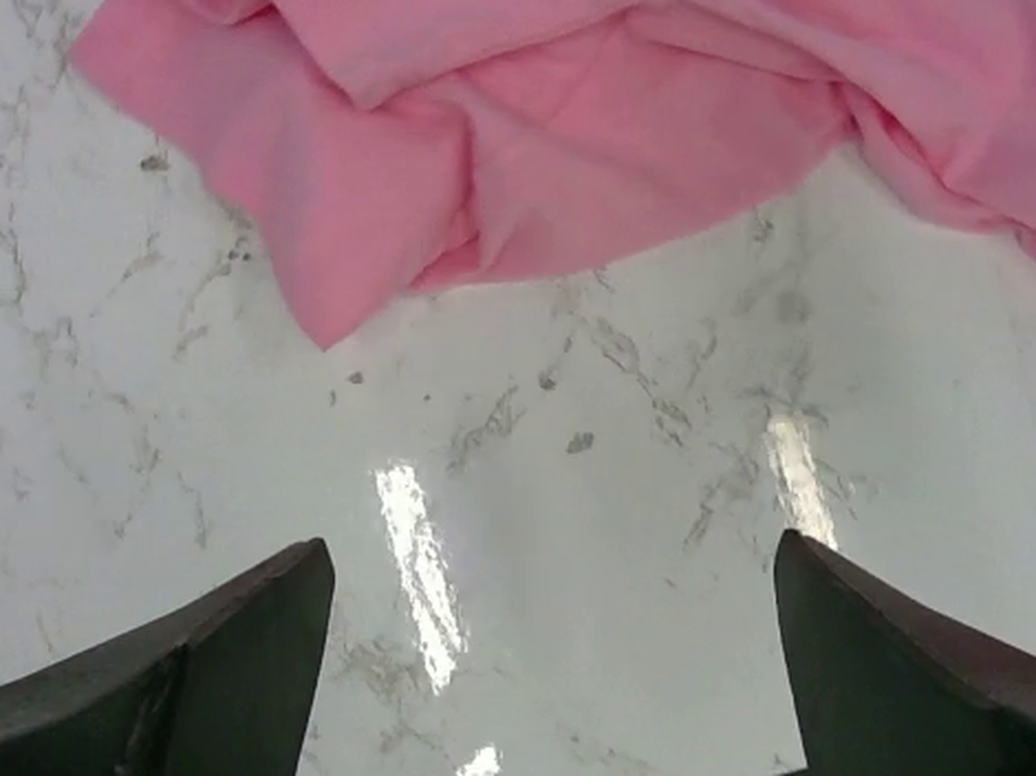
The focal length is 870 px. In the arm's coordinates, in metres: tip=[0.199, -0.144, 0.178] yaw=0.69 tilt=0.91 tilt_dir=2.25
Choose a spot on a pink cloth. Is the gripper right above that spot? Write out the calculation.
Pink cloth: pixel (437, 102)
Where the gripper would land: (549, 516)
Offset right in the image: about -0.038 m
Offset up in the image: about 0.146 m
Image right, in the arm's axes = (cos(yaw), sin(yaw)) = (cos(0.69), sin(0.69)) = (0.771, 0.637)
Image up, in the arm's axes = (-sin(yaw), cos(yaw)) = (-0.637, 0.771)
Move = offset right * image right + offset up * image up = -0.038 * (0.771, 0.637) + 0.146 * (-0.637, 0.771) = (-0.122, 0.088) m
New position = tip + move = (0.199, -0.144) + (-0.122, 0.088) = (0.077, -0.056) m
Distance to move = sqrt((-0.122)^2 + 0.088^2) = 0.150 m
Lined up (within 0.02 m)? 0.150 >= 0.02, so no
